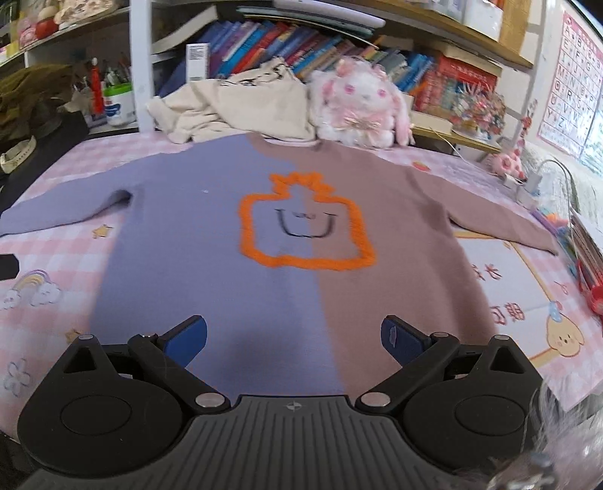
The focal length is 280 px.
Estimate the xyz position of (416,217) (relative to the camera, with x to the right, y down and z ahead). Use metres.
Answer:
(0.159, -0.044, 0.335)

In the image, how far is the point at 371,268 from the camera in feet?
0.862

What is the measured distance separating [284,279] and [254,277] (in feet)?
0.084

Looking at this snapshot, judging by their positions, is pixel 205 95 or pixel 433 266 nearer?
pixel 433 266

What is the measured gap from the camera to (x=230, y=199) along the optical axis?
321 millimetres

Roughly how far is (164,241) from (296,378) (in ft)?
0.598

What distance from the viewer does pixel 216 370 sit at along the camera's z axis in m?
0.175

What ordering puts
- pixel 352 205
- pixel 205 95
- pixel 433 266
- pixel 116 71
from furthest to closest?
pixel 116 71 > pixel 205 95 > pixel 352 205 > pixel 433 266

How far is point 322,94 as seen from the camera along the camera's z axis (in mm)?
464

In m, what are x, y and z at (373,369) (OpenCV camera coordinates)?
(0.059, 0.086, 0.187)

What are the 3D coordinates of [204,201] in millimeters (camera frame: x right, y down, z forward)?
(-103, -58, 312)

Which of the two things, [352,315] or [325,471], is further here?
[352,315]

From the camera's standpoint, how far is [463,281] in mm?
254

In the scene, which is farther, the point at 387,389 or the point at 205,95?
the point at 205,95

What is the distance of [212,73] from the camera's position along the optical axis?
512 millimetres

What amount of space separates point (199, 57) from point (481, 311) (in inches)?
24.12

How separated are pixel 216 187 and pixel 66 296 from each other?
0.717 feet

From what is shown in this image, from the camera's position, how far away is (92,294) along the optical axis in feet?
0.698

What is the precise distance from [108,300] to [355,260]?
232mm

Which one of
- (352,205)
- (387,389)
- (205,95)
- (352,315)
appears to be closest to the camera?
(387,389)

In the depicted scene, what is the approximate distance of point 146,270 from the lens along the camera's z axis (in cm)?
23.2

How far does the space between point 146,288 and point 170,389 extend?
18.5cm

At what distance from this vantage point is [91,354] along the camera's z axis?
0.068 metres
